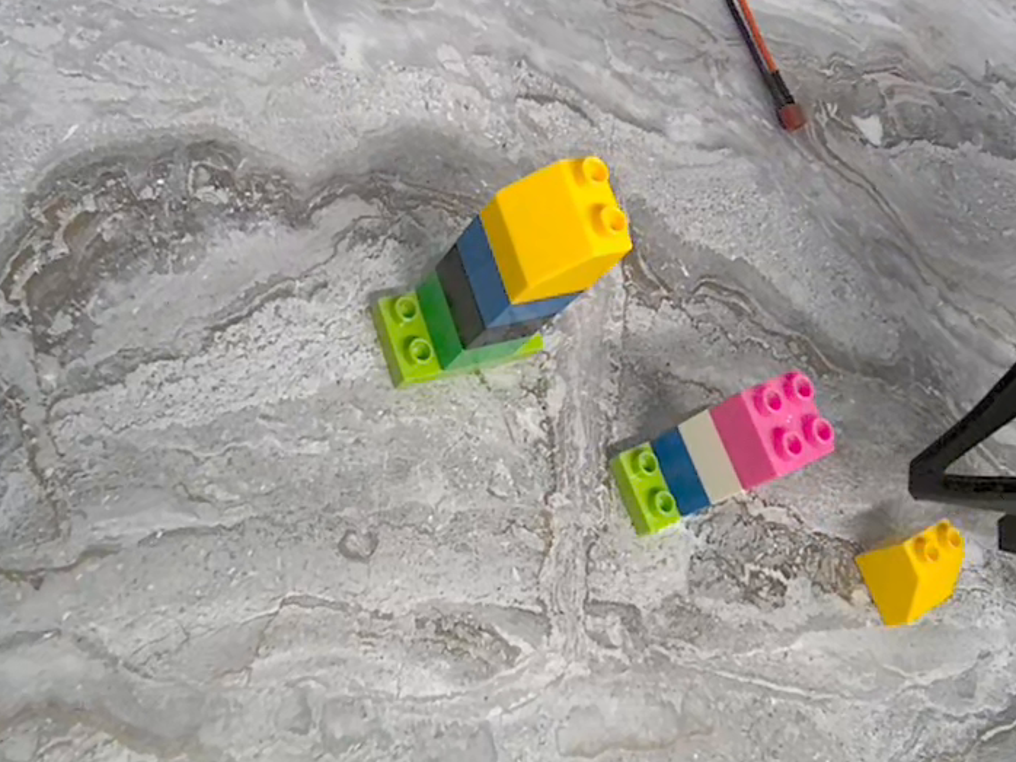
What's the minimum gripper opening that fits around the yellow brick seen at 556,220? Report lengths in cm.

around 4.1 cm

